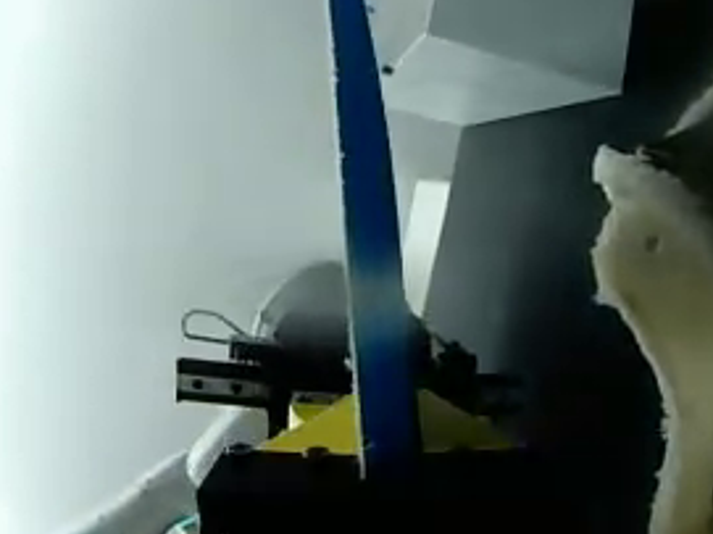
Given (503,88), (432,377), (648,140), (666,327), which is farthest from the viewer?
(503,88)

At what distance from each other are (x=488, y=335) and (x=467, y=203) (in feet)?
0.610

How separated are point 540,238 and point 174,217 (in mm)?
1304

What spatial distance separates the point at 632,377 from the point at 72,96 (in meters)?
1.635

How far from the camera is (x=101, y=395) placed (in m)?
1.633

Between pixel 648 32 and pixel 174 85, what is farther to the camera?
pixel 174 85

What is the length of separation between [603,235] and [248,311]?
1.512 meters

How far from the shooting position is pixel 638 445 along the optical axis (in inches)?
10.19

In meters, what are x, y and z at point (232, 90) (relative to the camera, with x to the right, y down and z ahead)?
(-0.352, -0.485, 1.476)

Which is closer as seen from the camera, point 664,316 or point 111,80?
point 664,316

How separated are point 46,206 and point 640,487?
1.692 meters

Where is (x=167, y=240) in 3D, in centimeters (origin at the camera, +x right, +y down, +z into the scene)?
(-55.1, -6.7, 155.3)

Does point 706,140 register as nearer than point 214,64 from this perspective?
Yes

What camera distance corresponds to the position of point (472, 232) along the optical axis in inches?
23.55

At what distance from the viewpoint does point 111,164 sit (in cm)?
149.6

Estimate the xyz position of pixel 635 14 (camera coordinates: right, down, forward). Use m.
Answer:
(0.188, -0.167, 0.313)

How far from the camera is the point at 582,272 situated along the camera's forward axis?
0.354 meters

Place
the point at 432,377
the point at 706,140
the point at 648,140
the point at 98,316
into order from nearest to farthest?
1. the point at 706,140
2. the point at 432,377
3. the point at 648,140
4. the point at 98,316

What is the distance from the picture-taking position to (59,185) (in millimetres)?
1497

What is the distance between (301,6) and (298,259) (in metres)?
0.720

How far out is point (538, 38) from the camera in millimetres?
316

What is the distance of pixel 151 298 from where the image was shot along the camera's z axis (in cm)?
158.5

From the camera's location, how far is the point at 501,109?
1.619 feet
